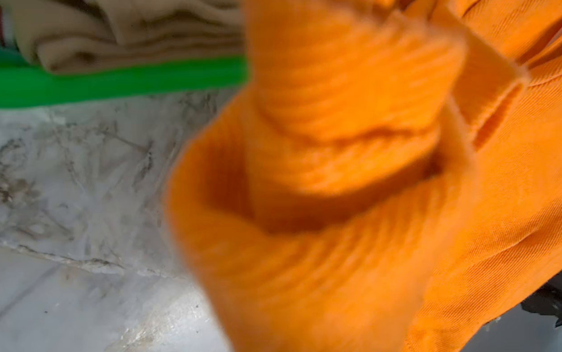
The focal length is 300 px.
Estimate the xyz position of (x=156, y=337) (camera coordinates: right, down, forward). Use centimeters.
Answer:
(-10.6, 13.4, 27.6)

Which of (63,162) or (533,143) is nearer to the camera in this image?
(533,143)

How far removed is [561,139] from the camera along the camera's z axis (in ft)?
0.55

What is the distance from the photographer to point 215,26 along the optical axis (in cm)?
18.2

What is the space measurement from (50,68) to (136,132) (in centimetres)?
9.9

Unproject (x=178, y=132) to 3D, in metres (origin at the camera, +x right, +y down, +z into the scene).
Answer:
(-0.083, -0.033, 0.275)

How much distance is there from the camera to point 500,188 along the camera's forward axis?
6.79 inches

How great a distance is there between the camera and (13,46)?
181 millimetres

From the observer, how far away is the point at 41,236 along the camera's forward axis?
244mm

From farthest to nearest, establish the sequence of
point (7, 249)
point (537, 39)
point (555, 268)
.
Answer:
point (7, 249), point (555, 268), point (537, 39)

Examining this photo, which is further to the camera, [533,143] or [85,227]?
[85,227]

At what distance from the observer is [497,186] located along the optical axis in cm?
17.1

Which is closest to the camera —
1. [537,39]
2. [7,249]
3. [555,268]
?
[537,39]

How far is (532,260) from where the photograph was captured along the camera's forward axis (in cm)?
18.0

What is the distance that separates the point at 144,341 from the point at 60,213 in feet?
0.39

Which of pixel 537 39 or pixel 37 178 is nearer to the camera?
pixel 537 39

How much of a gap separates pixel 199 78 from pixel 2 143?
149mm

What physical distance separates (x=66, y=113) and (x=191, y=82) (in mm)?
118

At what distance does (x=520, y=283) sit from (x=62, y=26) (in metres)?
0.30

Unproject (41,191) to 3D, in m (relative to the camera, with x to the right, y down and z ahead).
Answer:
(-0.166, 0.012, 0.242)

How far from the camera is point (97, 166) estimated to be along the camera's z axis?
0.835ft

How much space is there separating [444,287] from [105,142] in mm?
270

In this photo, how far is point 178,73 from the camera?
18.0cm
